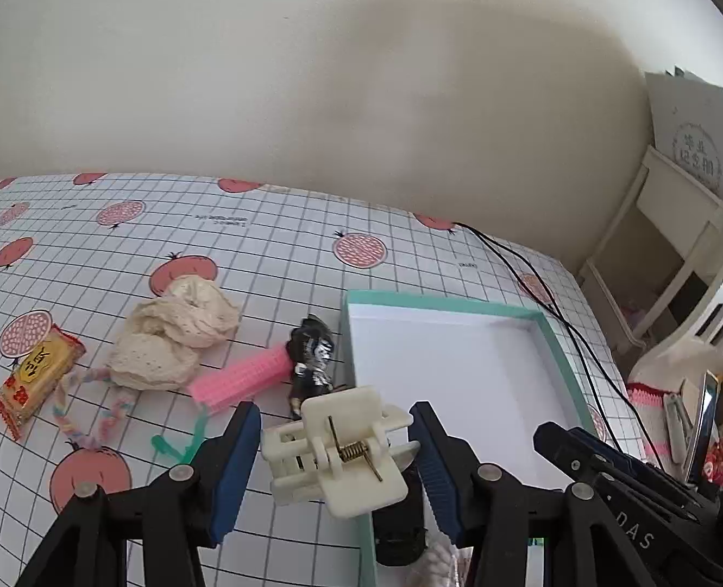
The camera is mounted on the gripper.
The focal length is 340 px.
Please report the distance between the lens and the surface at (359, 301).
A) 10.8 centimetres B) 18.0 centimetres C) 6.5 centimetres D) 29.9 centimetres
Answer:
D)
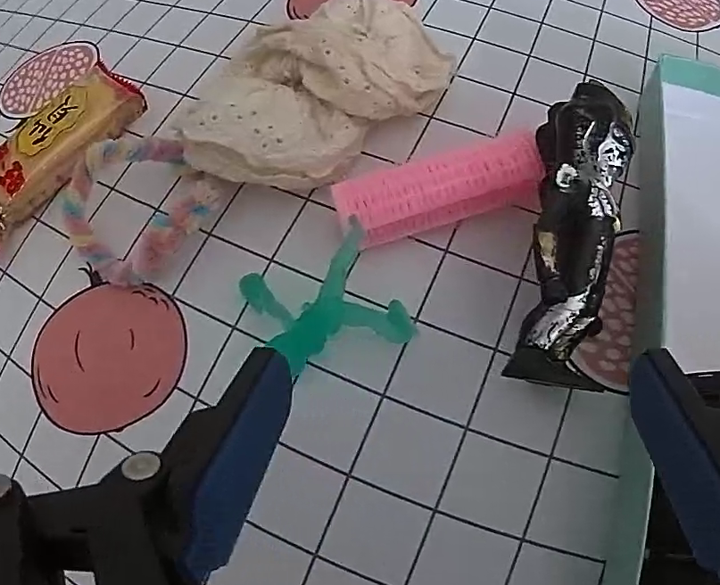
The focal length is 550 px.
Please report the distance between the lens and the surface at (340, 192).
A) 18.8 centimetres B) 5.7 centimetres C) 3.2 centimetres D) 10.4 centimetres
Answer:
A)
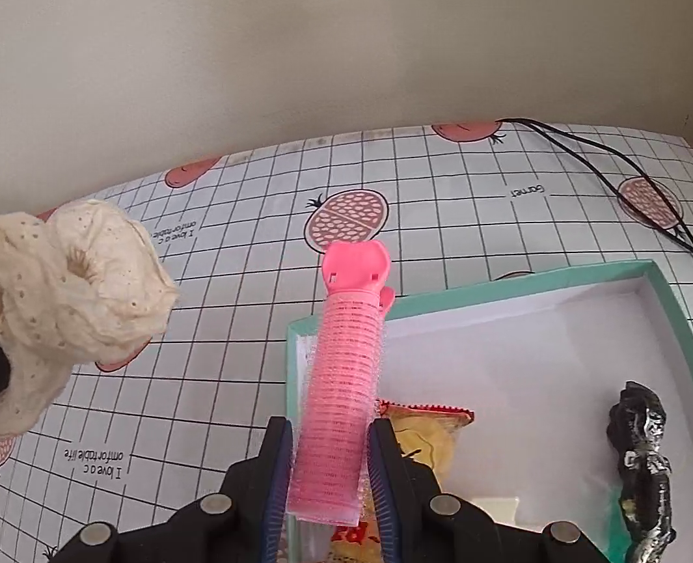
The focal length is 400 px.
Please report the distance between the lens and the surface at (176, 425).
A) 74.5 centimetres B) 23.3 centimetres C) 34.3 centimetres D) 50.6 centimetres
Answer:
B)
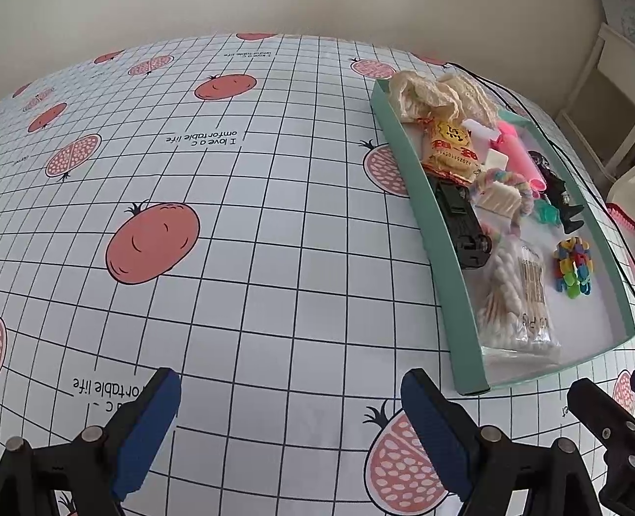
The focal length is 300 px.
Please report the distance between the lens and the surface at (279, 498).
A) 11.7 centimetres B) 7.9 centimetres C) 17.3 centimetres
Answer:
A)
